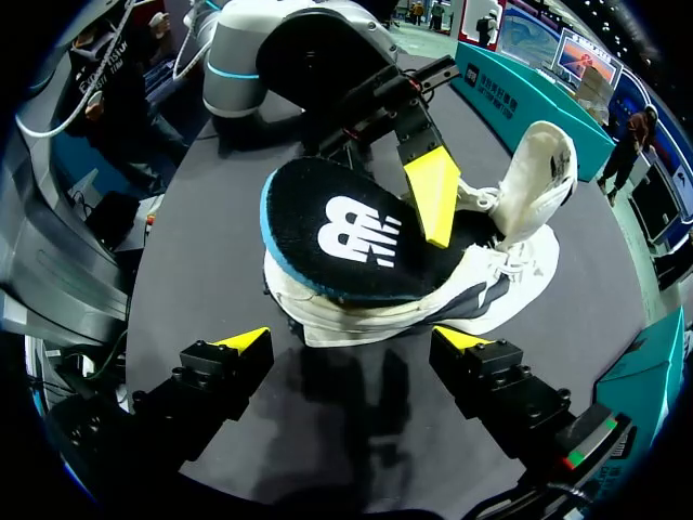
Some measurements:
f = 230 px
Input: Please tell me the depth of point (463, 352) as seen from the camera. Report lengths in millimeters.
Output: 73 millimeters.
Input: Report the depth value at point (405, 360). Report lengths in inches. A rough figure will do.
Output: 7 inches.
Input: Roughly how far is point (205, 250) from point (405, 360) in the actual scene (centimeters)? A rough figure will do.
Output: 25 centimeters.
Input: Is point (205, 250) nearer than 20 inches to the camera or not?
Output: Yes.
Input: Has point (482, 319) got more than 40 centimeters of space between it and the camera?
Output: No.
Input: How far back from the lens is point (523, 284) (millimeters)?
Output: 157 millimeters.
